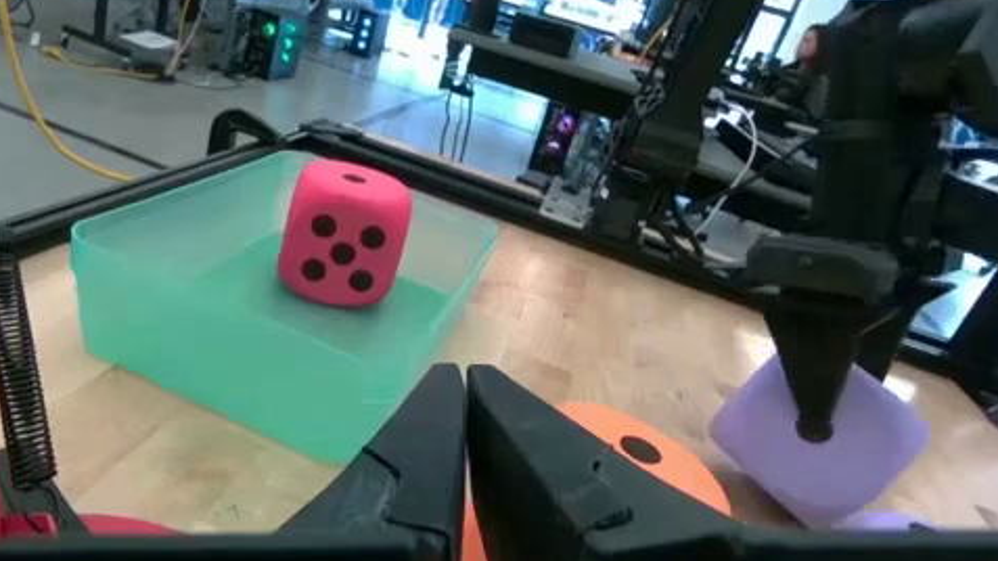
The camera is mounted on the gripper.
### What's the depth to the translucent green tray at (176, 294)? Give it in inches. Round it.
approx. 13 in

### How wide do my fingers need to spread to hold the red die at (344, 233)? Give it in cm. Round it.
approx. 8 cm

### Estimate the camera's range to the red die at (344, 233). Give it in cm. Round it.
approx. 45 cm

